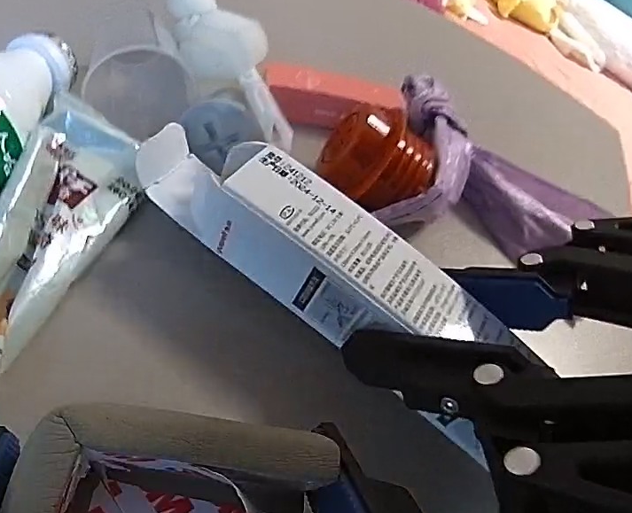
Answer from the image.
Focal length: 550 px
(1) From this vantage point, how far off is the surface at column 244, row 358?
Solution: Depth: 162 mm.
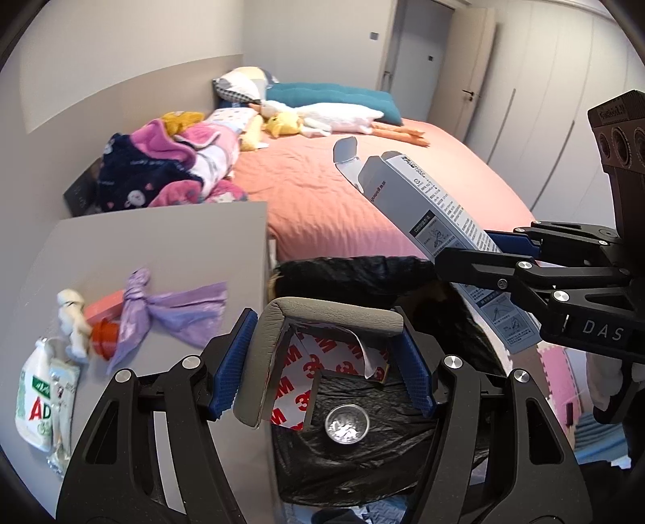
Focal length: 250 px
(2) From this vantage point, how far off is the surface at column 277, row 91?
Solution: Depth: 1504 mm.
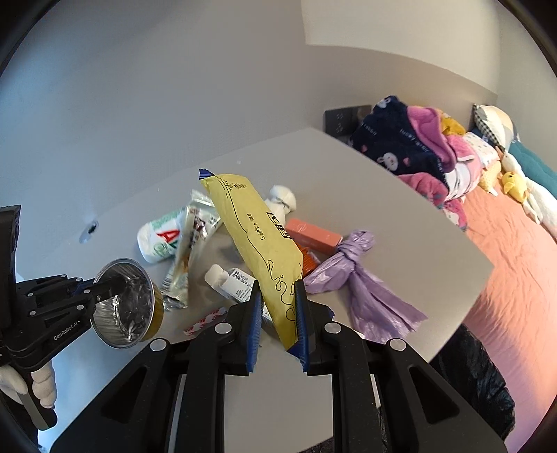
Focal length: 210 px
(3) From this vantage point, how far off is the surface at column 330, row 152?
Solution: Depth: 392 mm.
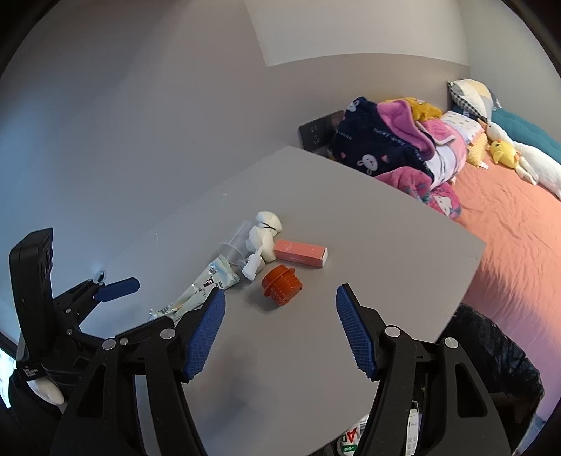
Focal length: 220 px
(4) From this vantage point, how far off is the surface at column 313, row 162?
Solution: Depth: 438 mm.
